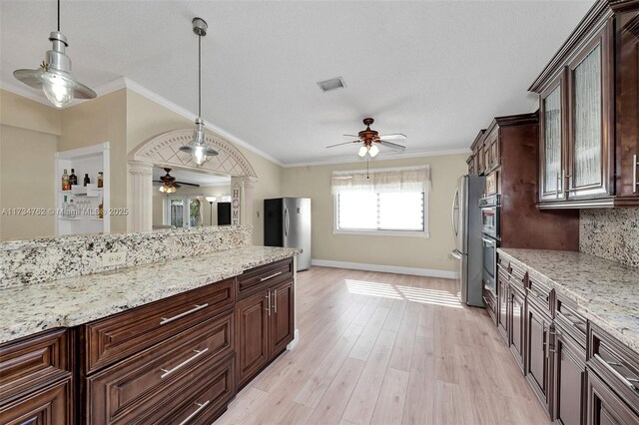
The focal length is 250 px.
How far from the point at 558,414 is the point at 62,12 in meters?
4.13

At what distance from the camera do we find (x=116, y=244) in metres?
1.54

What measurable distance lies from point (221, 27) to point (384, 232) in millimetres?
4476

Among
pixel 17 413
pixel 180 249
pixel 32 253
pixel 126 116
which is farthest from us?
pixel 126 116

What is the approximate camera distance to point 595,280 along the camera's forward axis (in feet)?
4.43

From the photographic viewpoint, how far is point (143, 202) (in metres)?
2.96

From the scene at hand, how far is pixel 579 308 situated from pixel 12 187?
17.3ft

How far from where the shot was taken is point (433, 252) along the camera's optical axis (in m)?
4.96

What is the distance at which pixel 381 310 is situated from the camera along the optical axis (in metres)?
3.28

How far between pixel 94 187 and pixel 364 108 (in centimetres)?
352

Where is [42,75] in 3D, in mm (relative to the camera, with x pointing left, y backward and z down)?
(1404, -1279, -696)

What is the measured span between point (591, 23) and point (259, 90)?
2.62 meters

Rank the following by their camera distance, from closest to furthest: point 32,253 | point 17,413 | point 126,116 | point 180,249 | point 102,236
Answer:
point 17,413 < point 32,253 < point 102,236 < point 180,249 < point 126,116

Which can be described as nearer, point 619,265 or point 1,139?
point 619,265

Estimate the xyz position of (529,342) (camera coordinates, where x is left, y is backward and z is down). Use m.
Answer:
(-1.47, -1.77, 0.91)

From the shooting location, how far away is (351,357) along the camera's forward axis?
2.25 m

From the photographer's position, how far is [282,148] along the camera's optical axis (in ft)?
16.3

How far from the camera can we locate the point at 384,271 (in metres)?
5.33

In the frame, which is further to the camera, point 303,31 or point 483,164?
point 483,164

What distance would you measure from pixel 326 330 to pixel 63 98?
279 cm

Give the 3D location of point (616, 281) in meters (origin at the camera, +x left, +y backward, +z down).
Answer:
(-1.56, -1.33, 0.37)

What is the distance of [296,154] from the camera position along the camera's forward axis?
5395 millimetres

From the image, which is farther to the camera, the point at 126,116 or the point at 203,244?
the point at 126,116
